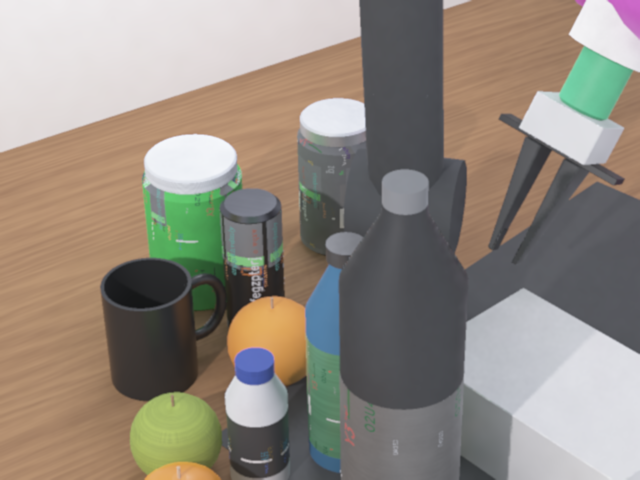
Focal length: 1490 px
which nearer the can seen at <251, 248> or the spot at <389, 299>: the spot at <389, 299>
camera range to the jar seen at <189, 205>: 1.30 meters
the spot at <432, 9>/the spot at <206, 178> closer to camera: the spot at <432, 9>
